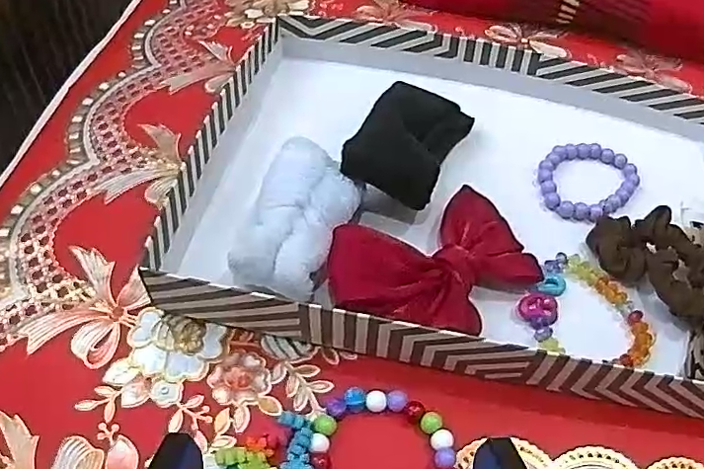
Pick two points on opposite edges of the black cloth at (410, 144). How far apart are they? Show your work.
Real span ~ 4.5 cm
Edge pixels: (365, 118), (441, 163)
Span in the image = sqrt((441 - 365)**2 + (163 - 118)**2) = 88 px
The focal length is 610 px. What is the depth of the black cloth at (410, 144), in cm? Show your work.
Distance = focal length * real span / span in the image = 610 * 4.5 / 88 = 31.2 cm
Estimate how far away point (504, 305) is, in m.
0.296
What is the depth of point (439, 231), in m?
0.306
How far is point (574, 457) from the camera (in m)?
0.256
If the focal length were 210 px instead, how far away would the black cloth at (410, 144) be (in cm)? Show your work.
Distance = focal length * real span / span in the image = 210 * 4.5 / 88 = 10.7 cm
